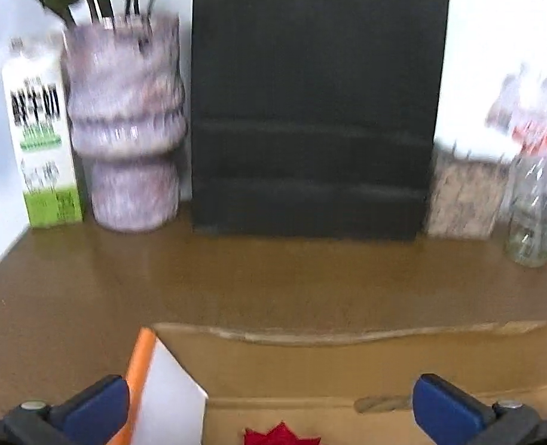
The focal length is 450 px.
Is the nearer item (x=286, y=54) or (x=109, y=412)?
(x=109, y=412)

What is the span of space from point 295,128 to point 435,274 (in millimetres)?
210

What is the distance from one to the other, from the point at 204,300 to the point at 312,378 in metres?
0.150

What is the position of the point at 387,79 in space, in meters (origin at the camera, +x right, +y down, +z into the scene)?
(0.113, -0.145, 0.423)

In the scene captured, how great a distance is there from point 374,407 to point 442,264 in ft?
0.750

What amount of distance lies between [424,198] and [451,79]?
0.586 ft

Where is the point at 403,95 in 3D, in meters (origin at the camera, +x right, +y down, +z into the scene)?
(0.131, -0.131, 0.429)

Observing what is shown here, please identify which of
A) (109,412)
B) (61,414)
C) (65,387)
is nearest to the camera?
(61,414)

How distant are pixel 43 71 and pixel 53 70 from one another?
0.012 meters

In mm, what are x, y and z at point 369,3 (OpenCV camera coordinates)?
(92, -215, 392)

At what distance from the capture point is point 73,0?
38.2cm

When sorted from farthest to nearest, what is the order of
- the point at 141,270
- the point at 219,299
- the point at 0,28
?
the point at 0,28, the point at 141,270, the point at 219,299

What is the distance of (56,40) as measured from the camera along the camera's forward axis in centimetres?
44.0

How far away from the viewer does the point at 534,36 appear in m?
0.487

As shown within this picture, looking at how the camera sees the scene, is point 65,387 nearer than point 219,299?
Yes

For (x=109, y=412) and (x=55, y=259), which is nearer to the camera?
(x=109, y=412)

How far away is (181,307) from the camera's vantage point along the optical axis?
15.31 inches

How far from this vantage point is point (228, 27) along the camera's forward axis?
0.409m

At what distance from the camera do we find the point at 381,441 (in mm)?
261

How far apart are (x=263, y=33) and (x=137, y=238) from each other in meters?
0.261

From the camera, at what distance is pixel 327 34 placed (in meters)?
0.409

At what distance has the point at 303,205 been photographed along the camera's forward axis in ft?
1.586

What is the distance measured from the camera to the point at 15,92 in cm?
43.3
